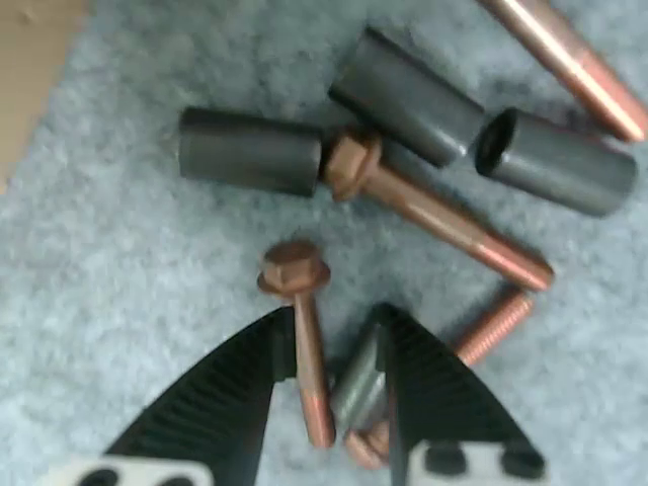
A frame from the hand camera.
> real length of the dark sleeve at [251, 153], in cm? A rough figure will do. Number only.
3
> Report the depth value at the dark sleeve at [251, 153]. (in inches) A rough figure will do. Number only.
4
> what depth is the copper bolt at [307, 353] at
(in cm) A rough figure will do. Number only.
14
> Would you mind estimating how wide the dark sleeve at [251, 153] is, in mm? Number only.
17
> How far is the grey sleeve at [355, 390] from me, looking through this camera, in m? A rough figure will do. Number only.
0.14
